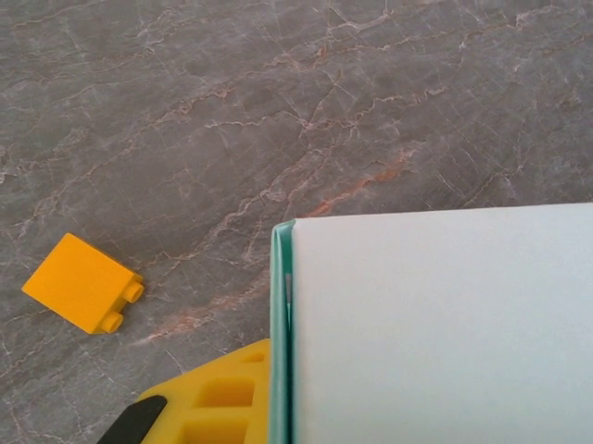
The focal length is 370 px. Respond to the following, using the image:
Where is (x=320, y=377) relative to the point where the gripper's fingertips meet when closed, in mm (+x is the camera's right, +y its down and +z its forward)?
(2, -15, -47)

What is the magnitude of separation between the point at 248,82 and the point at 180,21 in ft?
0.199

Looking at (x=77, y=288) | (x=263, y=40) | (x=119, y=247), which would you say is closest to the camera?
(x=77, y=288)

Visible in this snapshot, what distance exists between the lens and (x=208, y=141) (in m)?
0.205

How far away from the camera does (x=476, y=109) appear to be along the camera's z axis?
0.747 feet

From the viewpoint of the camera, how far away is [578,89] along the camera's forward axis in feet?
0.786

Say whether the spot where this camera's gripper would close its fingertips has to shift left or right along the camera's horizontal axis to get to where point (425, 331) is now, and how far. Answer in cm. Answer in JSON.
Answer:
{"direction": "right", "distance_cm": 1.6}

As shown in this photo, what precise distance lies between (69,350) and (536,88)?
312mm

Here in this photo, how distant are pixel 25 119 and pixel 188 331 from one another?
14.8 centimetres

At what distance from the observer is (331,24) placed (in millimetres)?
235

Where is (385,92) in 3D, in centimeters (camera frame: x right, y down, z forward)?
(5.8, -8.1, 22.5)

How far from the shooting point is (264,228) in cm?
19.5

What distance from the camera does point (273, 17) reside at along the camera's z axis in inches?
9.16

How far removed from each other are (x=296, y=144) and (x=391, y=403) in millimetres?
178

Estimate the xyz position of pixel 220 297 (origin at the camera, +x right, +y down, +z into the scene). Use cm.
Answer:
(-3.6, 3.8, 18.3)

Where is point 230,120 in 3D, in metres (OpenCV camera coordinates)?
(-0.036, -0.059, 0.210)

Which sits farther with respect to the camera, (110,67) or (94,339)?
(110,67)

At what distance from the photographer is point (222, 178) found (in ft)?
0.657

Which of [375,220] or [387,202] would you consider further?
[387,202]

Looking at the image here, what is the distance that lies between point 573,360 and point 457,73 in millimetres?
232

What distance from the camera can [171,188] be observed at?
0.644ft

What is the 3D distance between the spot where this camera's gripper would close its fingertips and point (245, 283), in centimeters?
9.6

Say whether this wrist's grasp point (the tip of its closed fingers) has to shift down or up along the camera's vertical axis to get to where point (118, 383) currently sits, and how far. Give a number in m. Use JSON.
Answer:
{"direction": "down", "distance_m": 0.040}

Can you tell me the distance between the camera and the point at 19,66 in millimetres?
207

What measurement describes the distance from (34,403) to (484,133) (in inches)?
10.97

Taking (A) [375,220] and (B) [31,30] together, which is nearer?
(A) [375,220]

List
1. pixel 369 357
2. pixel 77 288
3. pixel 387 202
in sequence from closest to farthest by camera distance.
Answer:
pixel 369 357, pixel 77 288, pixel 387 202
